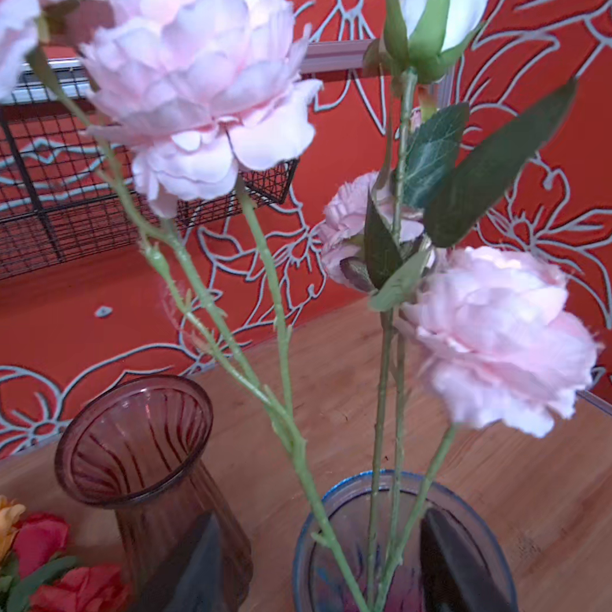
In Hebrew reading order, which of the pink bloom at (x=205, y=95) or the red rose at (x=43, y=528) would be read last? Answer: the red rose
Which is horizontally closer to the image's left edge, the pink bloom or the red rose at (x=43, y=528)? Answer: the red rose
When rendering a z-buffer whose values increase with distance from the camera, which has the larger value, the pink bloom or the red rose at (x=43, y=528)? Answer: the red rose
